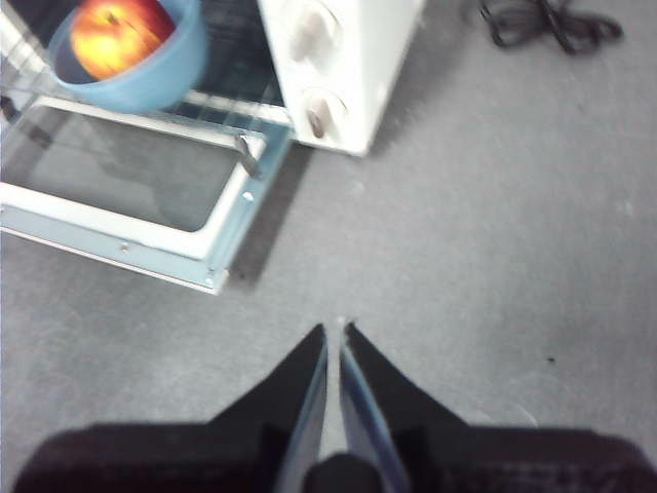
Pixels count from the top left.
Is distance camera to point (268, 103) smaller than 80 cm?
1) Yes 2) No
1

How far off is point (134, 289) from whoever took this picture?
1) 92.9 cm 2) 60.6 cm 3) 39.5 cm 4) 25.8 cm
3

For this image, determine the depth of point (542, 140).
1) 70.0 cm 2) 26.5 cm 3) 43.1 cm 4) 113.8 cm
3

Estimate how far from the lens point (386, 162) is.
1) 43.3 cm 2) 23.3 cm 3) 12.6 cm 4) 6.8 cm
1

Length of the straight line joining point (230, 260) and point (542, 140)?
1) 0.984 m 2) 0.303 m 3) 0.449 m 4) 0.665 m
2

